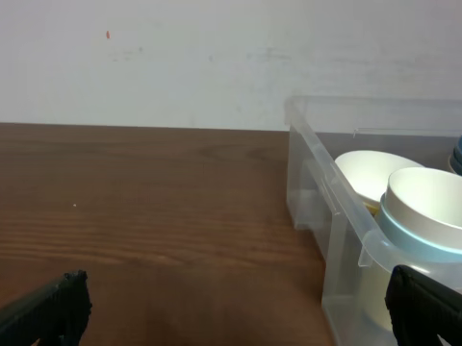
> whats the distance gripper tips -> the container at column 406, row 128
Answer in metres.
roughly 0.391 metres
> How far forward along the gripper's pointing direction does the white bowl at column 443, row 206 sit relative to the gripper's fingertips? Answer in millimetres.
That'd be 126 millimetres.
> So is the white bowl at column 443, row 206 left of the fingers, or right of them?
Right!
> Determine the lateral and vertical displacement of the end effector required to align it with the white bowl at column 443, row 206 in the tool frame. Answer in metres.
The gripper should go 0.158 metres to the right and 0.051 metres down.
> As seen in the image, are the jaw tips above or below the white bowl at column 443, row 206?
The jaw tips appear below the white bowl at column 443, row 206 in the image.
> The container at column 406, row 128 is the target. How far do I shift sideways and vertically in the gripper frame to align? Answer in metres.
To center the container at column 406, row 128 on the tool axis, the gripper moves 0.225 metres to the right and 0.051 metres down.
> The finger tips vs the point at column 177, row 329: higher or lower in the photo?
In the photo, the finger tips appear higher than the point at column 177, row 329.
